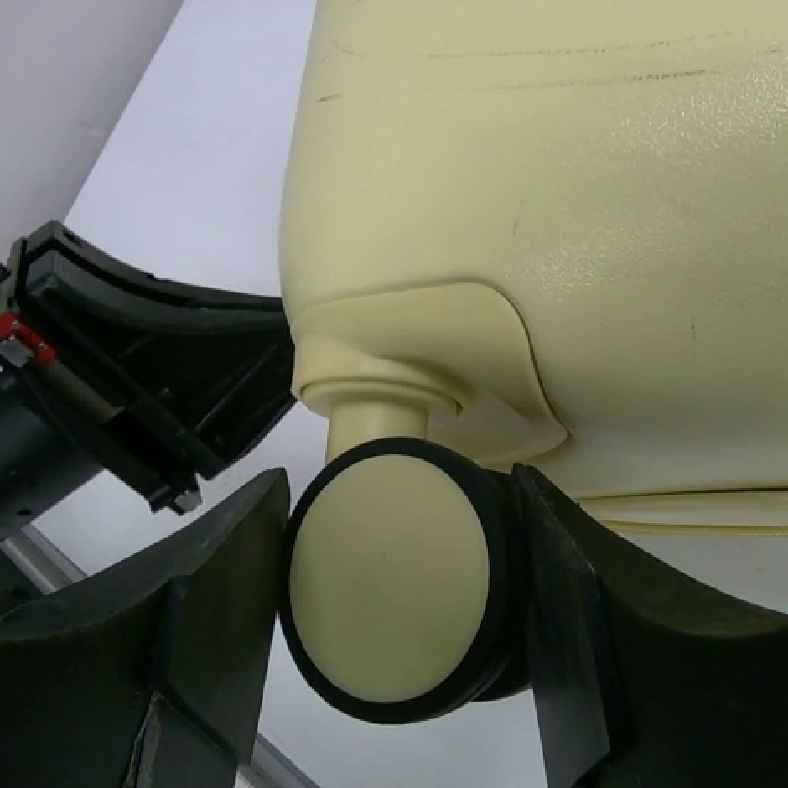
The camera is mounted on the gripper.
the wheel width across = 2 inches
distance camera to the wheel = 5 inches
